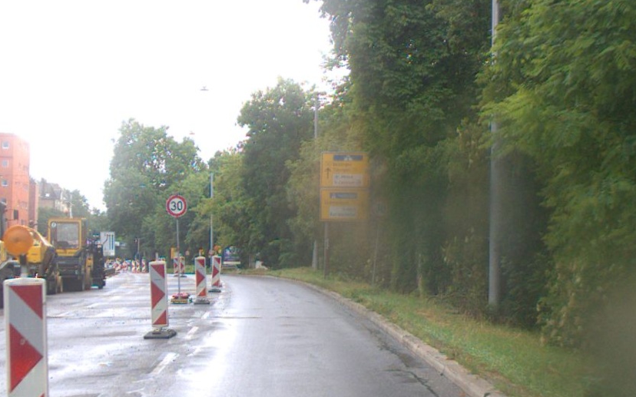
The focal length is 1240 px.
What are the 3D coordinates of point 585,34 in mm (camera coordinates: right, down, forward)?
(2711, -1578, 12631)

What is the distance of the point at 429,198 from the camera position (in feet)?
119

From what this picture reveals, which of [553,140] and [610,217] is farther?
[610,217]

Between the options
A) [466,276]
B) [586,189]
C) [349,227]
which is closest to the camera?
[586,189]

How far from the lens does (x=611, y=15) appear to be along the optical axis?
11.2m

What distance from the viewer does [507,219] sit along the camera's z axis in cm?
3188

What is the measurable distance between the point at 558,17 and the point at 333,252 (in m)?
53.6

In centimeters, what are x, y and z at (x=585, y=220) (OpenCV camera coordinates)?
(243, 20, 1128)

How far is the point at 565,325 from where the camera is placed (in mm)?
21004

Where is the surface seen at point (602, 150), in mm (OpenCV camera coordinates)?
(3087, -501, 13493)

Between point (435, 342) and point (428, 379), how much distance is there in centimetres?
406

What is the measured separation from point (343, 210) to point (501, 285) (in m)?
25.3

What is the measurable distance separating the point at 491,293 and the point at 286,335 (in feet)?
40.4

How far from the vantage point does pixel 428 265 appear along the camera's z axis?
125ft

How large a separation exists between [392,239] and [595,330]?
111 ft

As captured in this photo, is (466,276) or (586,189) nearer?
(586,189)

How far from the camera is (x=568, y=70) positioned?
492 inches

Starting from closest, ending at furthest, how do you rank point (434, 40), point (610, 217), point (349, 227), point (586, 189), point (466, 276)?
point (586, 189) < point (610, 217) < point (466, 276) < point (434, 40) < point (349, 227)

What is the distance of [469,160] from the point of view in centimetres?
3452

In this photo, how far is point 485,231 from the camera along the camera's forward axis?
32.5 meters

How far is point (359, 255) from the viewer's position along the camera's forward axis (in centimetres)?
6319

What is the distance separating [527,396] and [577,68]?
10.5 ft
